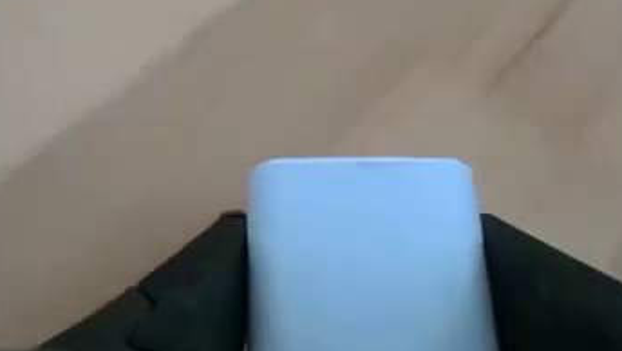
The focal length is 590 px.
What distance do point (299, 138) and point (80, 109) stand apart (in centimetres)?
5.3

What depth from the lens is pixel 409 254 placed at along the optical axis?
9.2cm

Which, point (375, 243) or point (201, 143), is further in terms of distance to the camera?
point (201, 143)

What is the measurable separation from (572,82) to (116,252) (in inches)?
5.42

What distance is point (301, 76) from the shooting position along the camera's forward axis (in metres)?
0.15

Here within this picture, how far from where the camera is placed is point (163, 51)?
0.15 meters

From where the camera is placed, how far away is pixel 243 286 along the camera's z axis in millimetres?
89

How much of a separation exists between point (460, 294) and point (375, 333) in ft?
0.05

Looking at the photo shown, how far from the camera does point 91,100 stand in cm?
13.9

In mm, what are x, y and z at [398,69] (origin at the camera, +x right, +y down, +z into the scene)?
(24, -30, 164)

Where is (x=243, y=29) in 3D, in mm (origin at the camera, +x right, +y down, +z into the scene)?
(-19, -40, 158)

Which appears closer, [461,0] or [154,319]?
[154,319]

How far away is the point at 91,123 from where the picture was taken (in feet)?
0.45

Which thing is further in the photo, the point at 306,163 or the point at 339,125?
the point at 339,125

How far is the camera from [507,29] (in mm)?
180

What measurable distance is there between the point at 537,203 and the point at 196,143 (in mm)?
89

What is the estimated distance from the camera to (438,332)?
0.287ft
